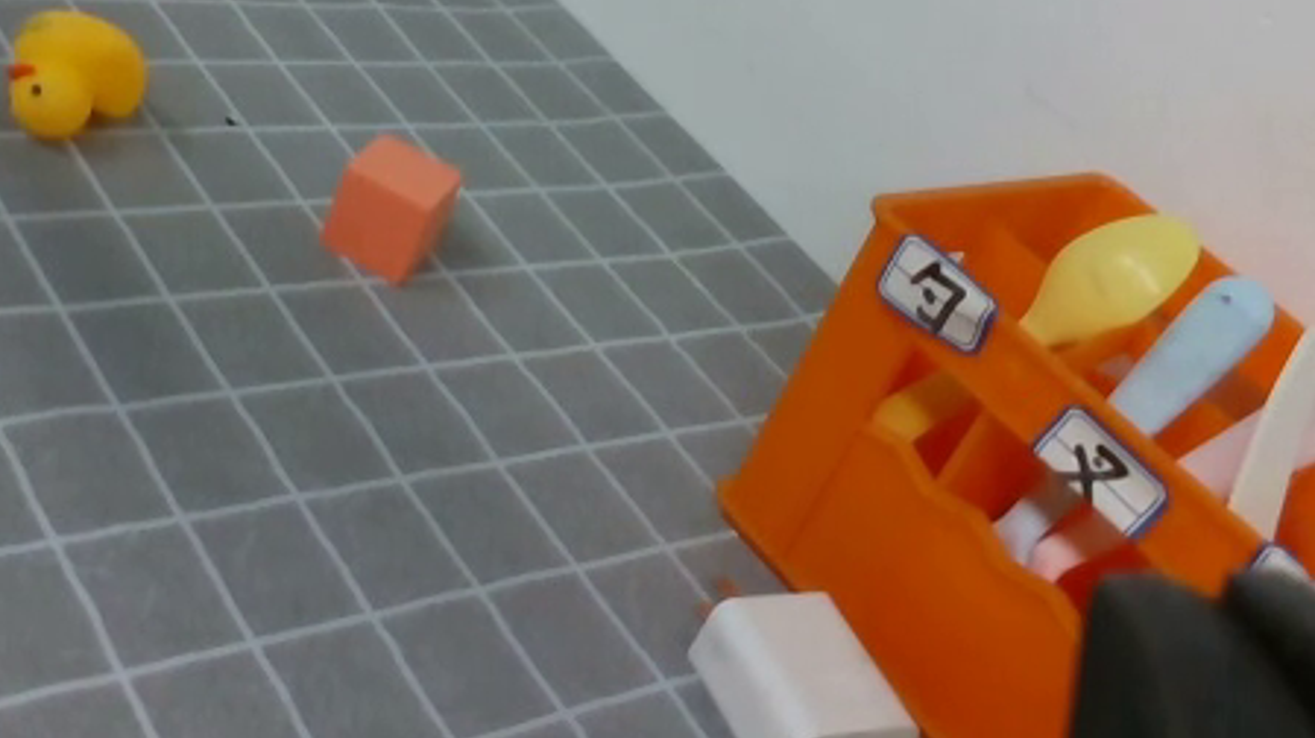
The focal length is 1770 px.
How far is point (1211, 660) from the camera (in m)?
0.10
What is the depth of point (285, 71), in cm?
72.6
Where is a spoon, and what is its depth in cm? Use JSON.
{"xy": [1114, 273], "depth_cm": 57.3}
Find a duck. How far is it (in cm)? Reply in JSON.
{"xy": [80, 68], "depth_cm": 64.6}
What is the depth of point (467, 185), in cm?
71.0
